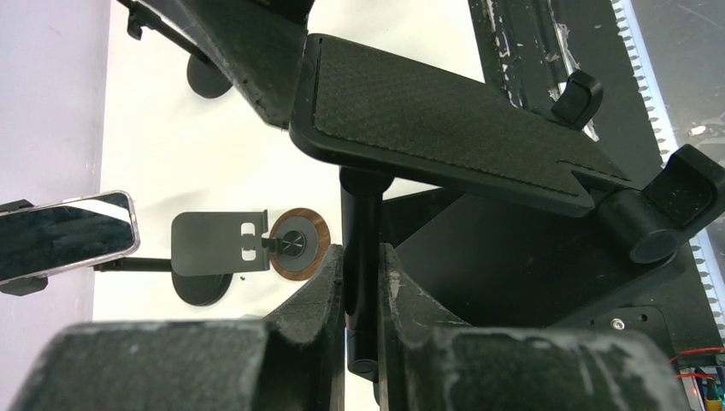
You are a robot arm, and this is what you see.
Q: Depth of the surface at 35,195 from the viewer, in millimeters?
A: Somewhere near 608mm.
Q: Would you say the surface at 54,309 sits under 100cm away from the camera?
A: Yep.
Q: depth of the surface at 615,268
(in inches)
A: Depth: 3.9in.
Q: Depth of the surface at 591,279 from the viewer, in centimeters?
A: I'd say 10.3cm.
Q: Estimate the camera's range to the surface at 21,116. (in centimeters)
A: Maybe 61.3cm.
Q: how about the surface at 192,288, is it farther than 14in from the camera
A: Yep.
